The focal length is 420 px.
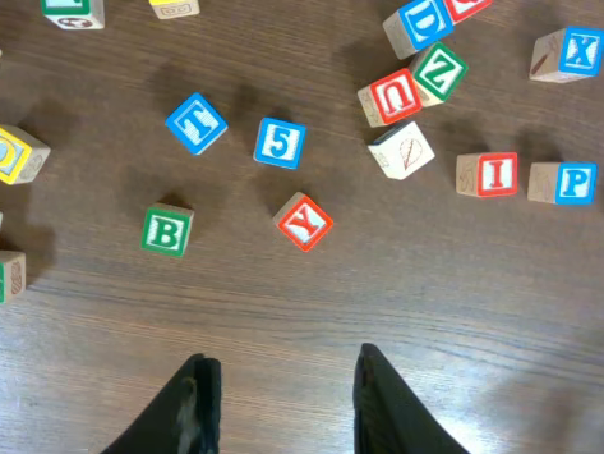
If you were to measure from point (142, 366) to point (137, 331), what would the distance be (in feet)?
0.099

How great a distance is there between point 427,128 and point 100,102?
0.246 m

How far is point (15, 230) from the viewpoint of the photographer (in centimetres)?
29.4

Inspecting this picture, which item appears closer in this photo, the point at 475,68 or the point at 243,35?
the point at 243,35

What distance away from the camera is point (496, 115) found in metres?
0.336

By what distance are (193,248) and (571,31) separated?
31.3cm

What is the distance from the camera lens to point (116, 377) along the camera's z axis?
325 millimetres

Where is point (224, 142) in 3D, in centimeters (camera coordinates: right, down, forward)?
(-5.9, -6.3, 30.8)

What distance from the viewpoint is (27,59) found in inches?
10.89

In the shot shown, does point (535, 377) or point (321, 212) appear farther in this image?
point (535, 377)

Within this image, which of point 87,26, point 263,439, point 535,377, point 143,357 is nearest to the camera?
point 87,26

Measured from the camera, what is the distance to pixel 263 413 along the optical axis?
1.150 ft

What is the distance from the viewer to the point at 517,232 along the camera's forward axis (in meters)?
0.357

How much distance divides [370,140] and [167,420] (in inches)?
11.23

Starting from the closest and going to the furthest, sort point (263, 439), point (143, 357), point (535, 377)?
point (143, 357)
point (263, 439)
point (535, 377)

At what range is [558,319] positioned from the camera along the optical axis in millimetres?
377

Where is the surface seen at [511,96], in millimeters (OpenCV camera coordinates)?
(163, -102, 336)

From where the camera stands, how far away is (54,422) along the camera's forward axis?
32.4cm

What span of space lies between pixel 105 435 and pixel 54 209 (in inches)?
7.56

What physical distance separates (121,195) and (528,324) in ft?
1.169

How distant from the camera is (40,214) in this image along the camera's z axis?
295 millimetres

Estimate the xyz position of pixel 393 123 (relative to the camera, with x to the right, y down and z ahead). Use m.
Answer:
(0.070, -0.079, 0.323)

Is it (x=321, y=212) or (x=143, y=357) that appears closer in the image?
(x=321, y=212)
